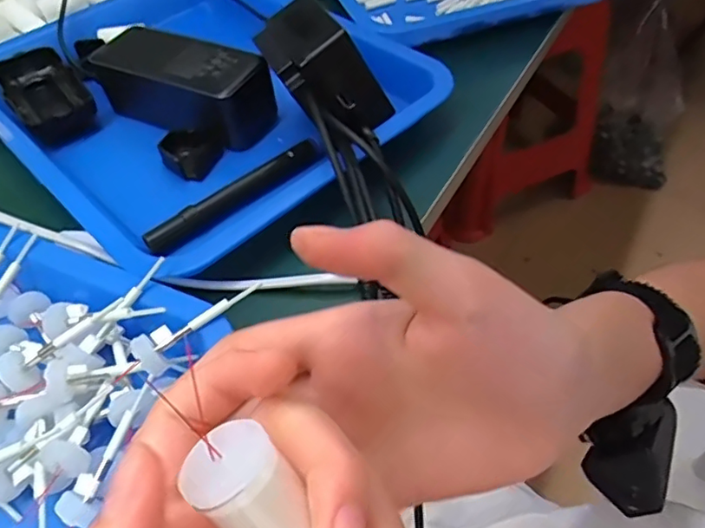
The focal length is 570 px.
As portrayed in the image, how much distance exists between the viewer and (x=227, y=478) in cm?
12.2

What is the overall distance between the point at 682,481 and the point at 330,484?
1.039m

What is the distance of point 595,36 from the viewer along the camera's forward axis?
1127 mm

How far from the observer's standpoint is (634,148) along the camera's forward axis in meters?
1.380

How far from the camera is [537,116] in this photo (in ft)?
5.031

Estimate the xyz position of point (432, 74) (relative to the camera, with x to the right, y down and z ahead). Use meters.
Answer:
(0.057, -0.135, 0.403)

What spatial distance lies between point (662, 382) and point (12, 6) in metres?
0.589

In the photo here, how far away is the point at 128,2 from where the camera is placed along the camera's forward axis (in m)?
0.549

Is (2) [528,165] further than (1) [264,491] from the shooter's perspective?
Yes

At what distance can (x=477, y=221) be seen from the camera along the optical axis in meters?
1.286

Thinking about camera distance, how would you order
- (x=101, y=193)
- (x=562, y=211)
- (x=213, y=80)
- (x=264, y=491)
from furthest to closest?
(x=562, y=211) > (x=101, y=193) > (x=213, y=80) > (x=264, y=491)

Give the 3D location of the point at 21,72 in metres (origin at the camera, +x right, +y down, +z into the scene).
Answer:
(-0.274, -0.159, 0.473)

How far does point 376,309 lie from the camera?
179 millimetres

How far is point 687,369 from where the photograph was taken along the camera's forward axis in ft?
0.824

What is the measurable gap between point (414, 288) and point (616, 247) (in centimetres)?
137.4

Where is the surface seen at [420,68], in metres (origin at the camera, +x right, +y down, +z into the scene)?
(0.049, -0.141, 0.408)

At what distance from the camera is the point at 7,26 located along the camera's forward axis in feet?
1.657

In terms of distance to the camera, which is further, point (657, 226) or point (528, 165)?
point (657, 226)

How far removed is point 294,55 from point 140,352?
0.630 ft

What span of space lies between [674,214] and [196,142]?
1.364 metres

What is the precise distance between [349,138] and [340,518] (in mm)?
250

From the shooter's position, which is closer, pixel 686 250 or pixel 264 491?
pixel 264 491

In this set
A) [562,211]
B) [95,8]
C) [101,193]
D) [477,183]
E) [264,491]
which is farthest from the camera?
[562,211]
